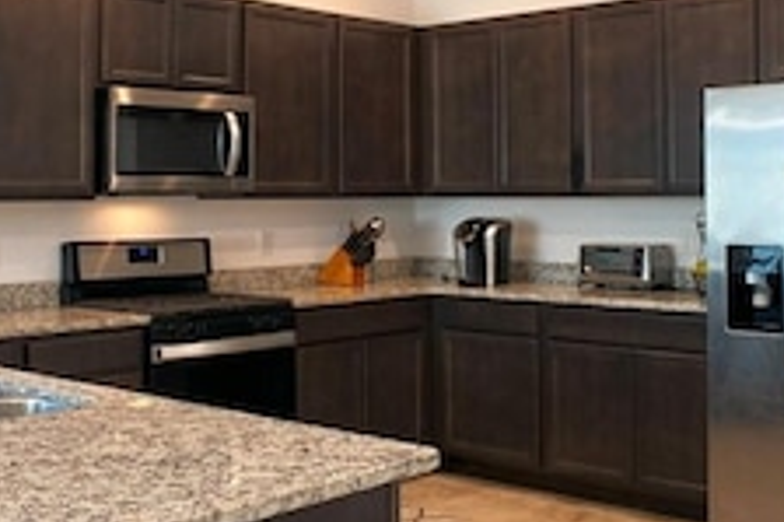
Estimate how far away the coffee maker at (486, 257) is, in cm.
553.1
